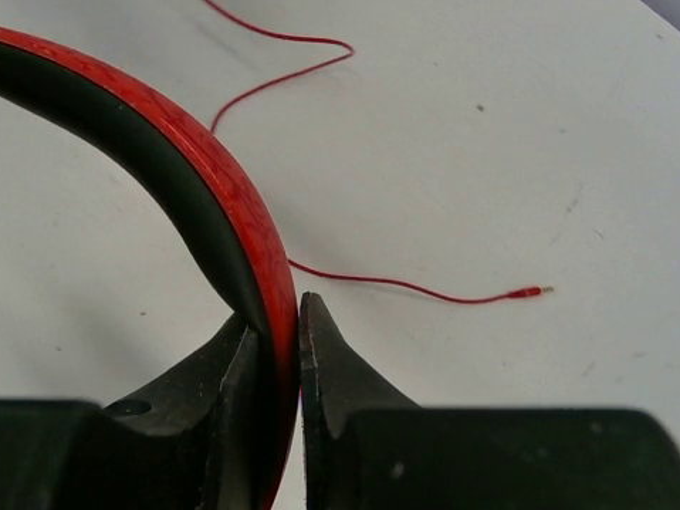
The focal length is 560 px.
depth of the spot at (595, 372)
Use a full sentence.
The spot at (595, 372) sits 42.6 centimetres from the camera.
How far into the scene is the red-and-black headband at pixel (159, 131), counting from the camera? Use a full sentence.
From the lens, the red-and-black headband at pixel (159, 131) is about 10.6 centimetres away.
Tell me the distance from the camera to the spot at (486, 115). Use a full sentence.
The estimated depth of the spot at (486, 115) from the camera is 48.5 centimetres.
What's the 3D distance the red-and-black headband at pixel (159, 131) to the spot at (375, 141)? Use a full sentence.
A straight line from the red-and-black headband at pixel (159, 131) to the spot at (375, 141) would be 36.8 centimetres long.
